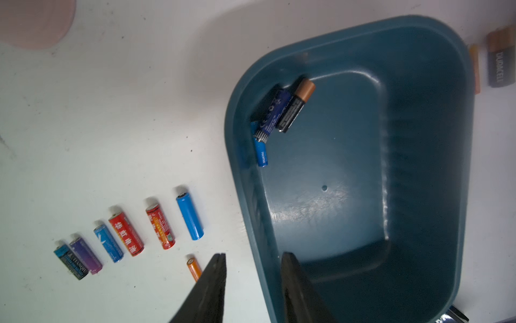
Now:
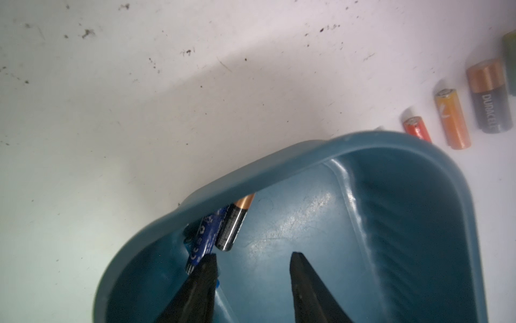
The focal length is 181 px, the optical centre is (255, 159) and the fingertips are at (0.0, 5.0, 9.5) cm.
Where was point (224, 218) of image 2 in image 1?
[287, 105]
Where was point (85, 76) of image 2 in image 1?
out of view
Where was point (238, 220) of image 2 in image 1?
[297, 109]
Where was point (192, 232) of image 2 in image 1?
[261, 113]
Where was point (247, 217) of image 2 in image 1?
[303, 109]
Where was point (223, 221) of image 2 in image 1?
[286, 108]
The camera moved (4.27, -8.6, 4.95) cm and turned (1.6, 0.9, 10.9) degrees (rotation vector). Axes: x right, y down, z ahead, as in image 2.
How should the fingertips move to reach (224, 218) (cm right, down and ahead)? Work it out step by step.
Match in image 1: (287, 105)
Lens distortion: small
Corrected for the turn = (287, 105) rotated by (-1.6, -0.9, -10.9) degrees = (274, 106)
Shift in y = 106 − 218 = -112 px
Pixels from centre = 106 − 159 = -53 px
Depth = (focal length × move down − pixels from centre × move ahead) / shift = (181 × (-8.6) − (-53) × 4.95) / (-112) = (-1556.6 − (-262.35)) / (-112) = -1294.25 / (-112) = 11.6 cm
Right of the camera ≈ -2.1 cm
Down from the camera ≈ 3.5 cm
From the fingertips = (right, down, depth) − fingertips = (-2.1, 3.5, 11.6) − (0.0, 5.0, 9.5) = (-2.1, -1.5, 2.1) cm
Between the fingers? no
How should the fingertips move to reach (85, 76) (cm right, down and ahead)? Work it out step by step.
Match in image 1: out of view, so can't triangulate
Estimated depth ≈ 10.9 cm
Right of the camera ≈ -10.4 cm
Down from the camera ≈ -4.7 cm
From the fingertips = (right, down, depth) − fingertips = (-10.4, -4.7, 10.9) − (0.0, 5.0, 9.5) = (-10.4, -9.7, 1.4) cm
Between the fingers? no
